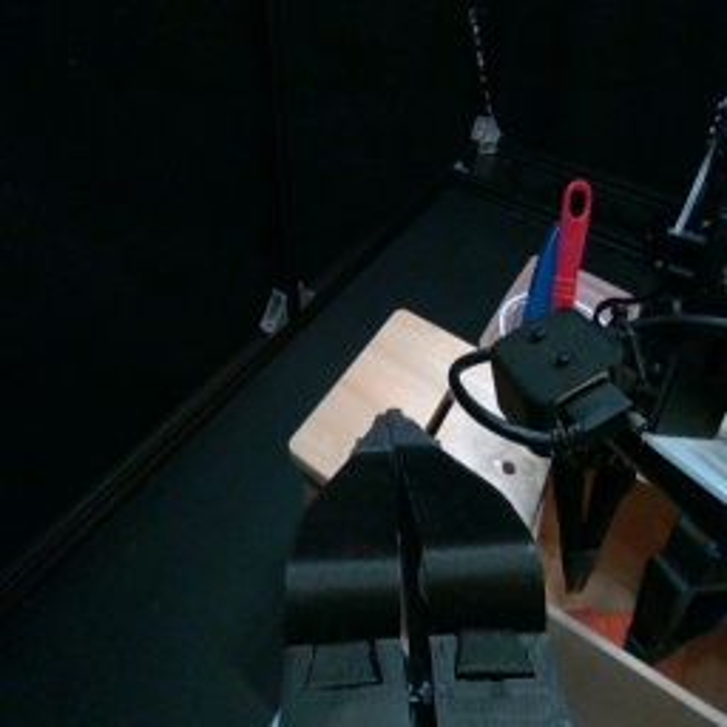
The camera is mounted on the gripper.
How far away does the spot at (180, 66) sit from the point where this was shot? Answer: That's 13.7 in.
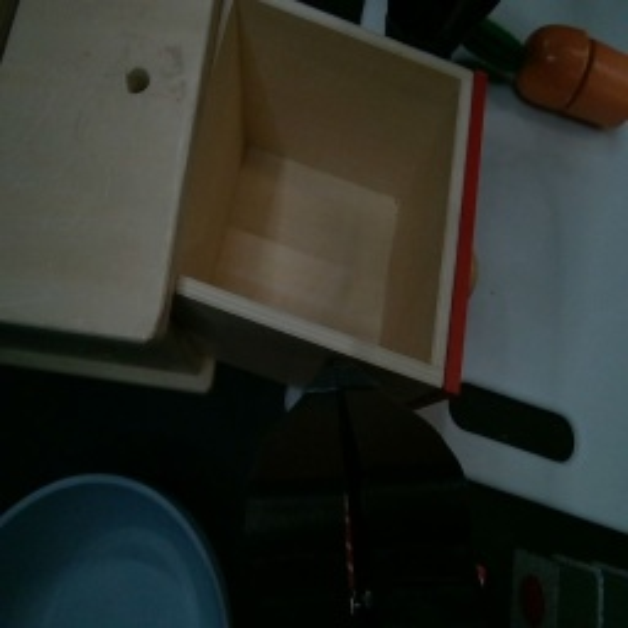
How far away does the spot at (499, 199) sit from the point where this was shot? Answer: That's 10.4 in.
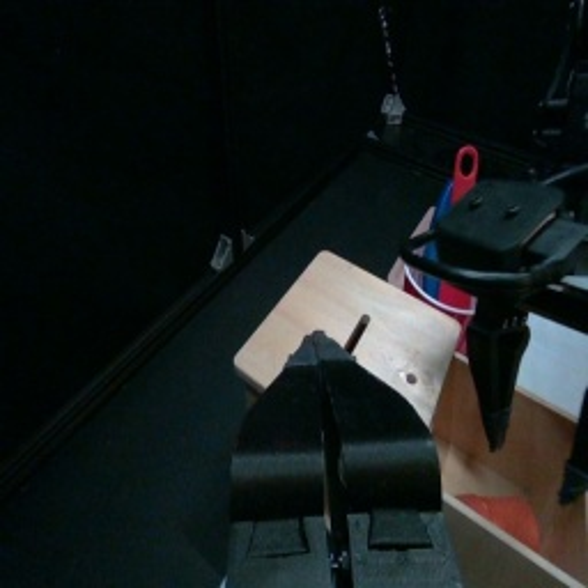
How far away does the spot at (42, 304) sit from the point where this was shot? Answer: That's 12.9 in.
